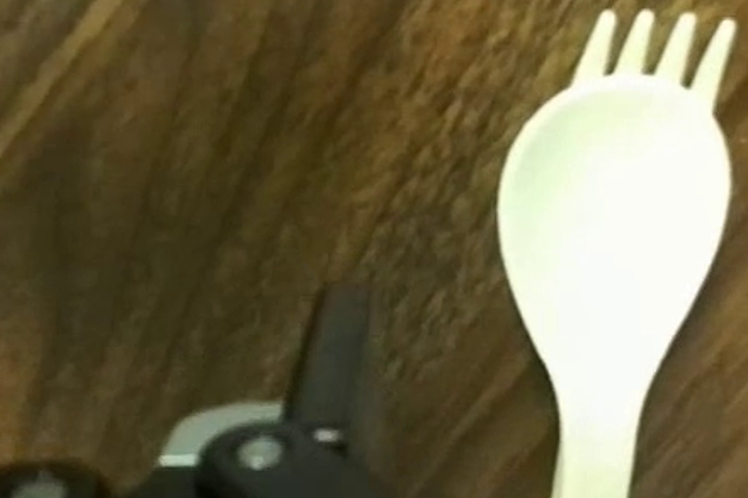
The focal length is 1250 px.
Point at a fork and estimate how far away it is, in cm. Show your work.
Position in the image: (617, 181)
Opposite edges: (506, 266), (687, 314)
Apparent size = √((687 - 506)² + (314 - 266)²) = 187 px
Physical size ≈ 3.2 cm
Distance = focal length · physical size / apparent size = 1250 · 3.2 / 187 = 21.4 cm
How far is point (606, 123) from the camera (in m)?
0.20
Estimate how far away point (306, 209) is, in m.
0.20
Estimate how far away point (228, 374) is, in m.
0.21
